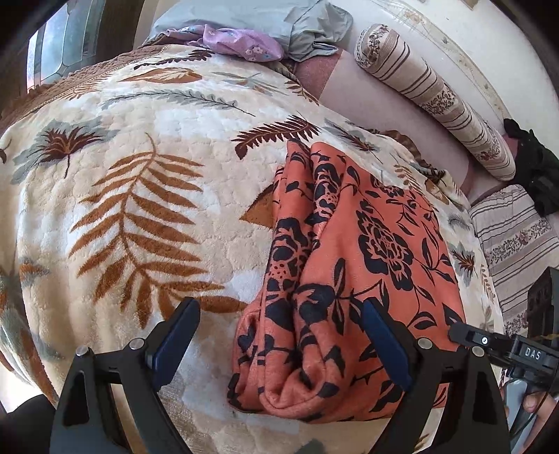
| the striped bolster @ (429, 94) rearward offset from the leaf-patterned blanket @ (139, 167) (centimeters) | 22.7 |
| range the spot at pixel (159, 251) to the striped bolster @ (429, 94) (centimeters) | 69.4 |
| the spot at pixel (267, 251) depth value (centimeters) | 16.6 |
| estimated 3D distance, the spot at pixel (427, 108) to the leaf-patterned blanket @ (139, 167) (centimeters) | 71.9 |
